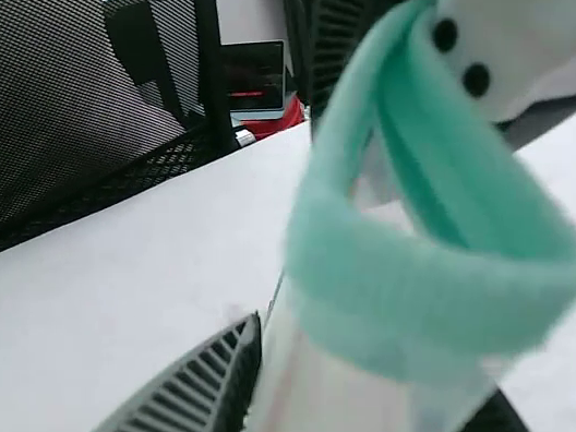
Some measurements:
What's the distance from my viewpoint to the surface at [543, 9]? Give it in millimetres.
Roughly 72 mm

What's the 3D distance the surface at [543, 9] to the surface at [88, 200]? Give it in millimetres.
Roughly 749 mm

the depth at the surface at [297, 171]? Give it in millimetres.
Roughly 491 mm

